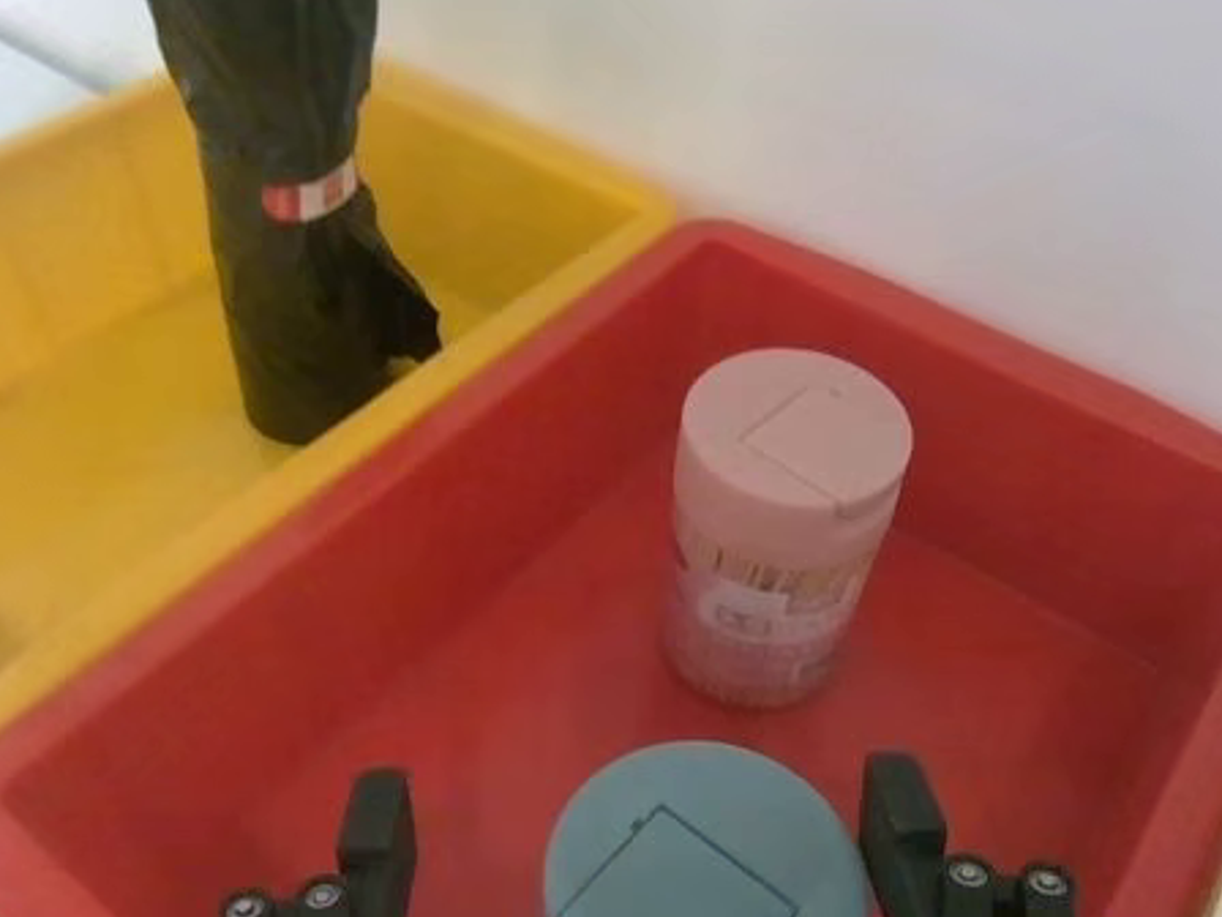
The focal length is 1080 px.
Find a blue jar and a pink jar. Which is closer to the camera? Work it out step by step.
Blue jar: at (696, 910), depth ≈ 15.8 cm
Pink jar: at (786, 522), depth ≈ 22.0 cm
Compare the depths: 15.8 < 22.0
Closer to the camera: blue jar
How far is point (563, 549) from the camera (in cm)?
30.5
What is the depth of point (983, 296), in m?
0.28
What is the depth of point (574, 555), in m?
0.30
